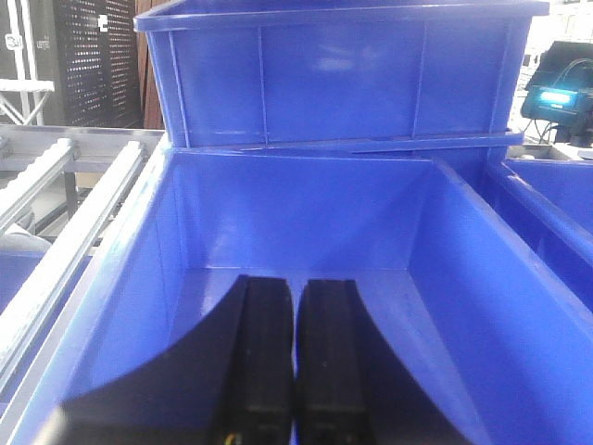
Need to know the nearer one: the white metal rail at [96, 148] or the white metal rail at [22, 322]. the white metal rail at [22, 322]
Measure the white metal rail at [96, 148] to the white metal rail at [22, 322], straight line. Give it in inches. roughly 23 inches
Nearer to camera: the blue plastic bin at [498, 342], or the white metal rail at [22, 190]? the blue plastic bin
